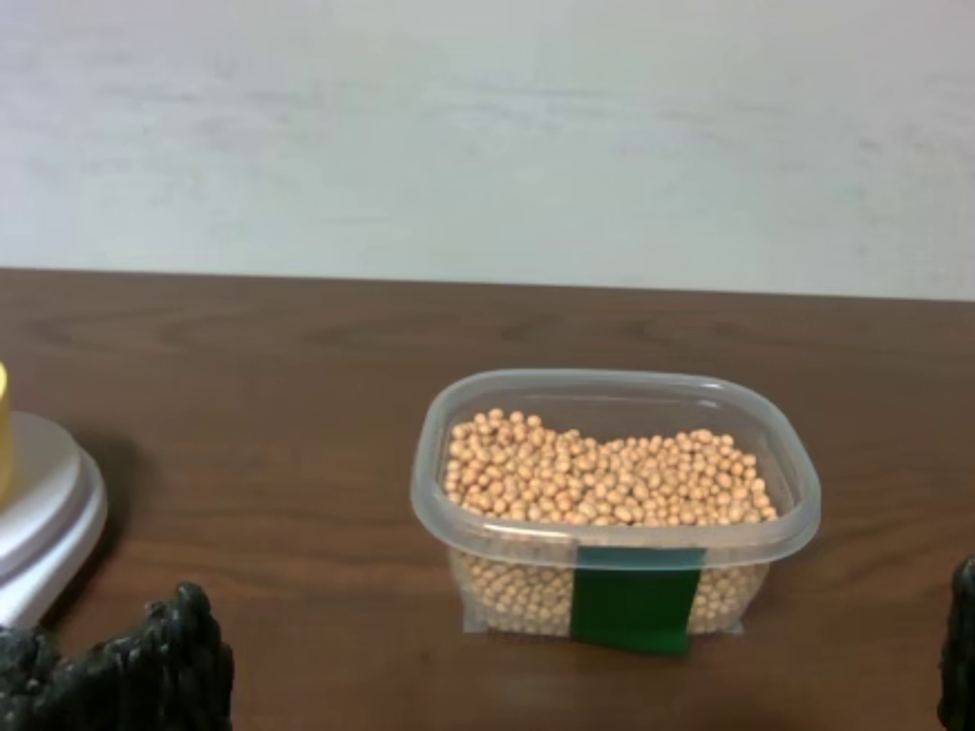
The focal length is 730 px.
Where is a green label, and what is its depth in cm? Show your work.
Location: (629, 602)
Edge pixels: (575, 590), (691, 603)
Size in pixels = √((691 − 575)² + (603 − 590)²) = 117 px
Actual size ≈ 4.5 cm
Distance = focal length × actual size ÷ size in pixels = 730 × 4.5 ÷ 117 = 28.1 cm
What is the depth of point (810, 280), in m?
0.63
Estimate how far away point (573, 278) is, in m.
0.62
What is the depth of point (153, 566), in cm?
32.8
